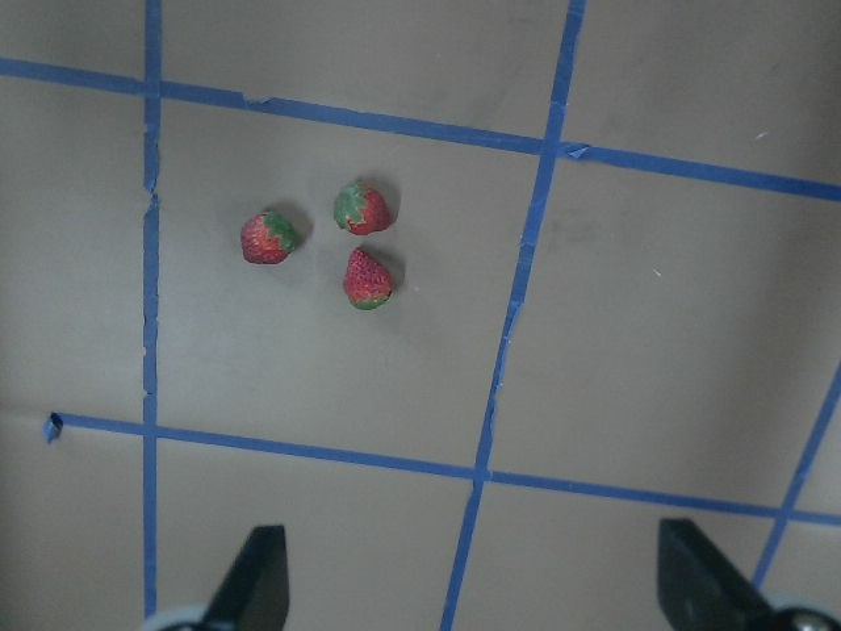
1. How far forward of the tool tip is the strawberry at pixel (369, 288), along the tool axis?
(A) 0.223 m
(B) 0.059 m
(C) 0.114 m
A
2. Where does the strawberry at pixel (369, 288) sit, left or right, with respect to the gripper?
(A) left
(B) right
A
3. From the camera's perspective on the wrist, up or down to point at the strawberry at pixel (369, 288)?
(A) up
(B) down
A
